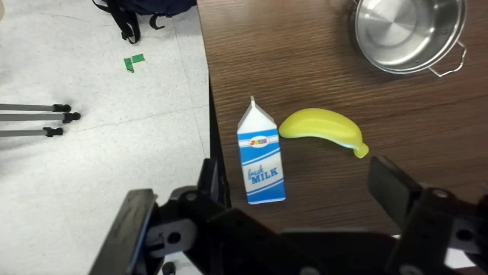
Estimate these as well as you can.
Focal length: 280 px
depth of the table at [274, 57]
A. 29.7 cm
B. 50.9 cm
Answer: A.
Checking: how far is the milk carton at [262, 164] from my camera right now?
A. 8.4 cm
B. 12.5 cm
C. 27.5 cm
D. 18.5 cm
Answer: C.
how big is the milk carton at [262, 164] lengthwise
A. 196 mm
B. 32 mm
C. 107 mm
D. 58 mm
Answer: C.
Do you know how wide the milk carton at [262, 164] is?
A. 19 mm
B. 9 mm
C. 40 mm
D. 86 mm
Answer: C.
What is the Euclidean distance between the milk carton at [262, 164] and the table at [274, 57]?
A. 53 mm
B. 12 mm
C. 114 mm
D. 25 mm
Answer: C.
